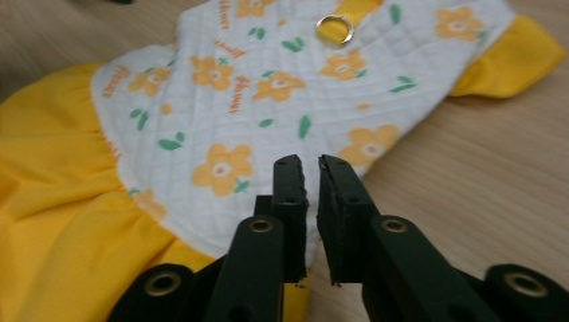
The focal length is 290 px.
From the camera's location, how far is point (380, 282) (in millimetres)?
69

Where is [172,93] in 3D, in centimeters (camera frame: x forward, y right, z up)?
(17.4, -6.7, 4.0)

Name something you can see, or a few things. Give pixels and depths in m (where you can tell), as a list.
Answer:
- metal ring [334, 27]
- white fabric [269, 87]: 0.169 m

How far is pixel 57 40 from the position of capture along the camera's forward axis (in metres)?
0.252

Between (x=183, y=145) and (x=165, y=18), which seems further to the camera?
(x=165, y=18)

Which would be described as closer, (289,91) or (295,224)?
(295,224)

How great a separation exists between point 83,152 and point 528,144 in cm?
23.6

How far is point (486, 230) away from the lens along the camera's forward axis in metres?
0.126

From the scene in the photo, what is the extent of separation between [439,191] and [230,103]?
0.393 ft

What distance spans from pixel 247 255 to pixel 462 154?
0.437 feet

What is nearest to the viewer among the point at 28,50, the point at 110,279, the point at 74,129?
the point at 110,279

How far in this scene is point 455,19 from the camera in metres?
0.166

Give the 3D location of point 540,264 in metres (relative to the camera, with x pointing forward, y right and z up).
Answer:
(0.116, 0.103, -0.042)

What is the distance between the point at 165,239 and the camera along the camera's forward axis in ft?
0.403

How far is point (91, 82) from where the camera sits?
18.9 centimetres

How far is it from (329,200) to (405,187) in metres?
0.071

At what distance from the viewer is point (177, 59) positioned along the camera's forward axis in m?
0.188

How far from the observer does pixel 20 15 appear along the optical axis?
11.18 inches
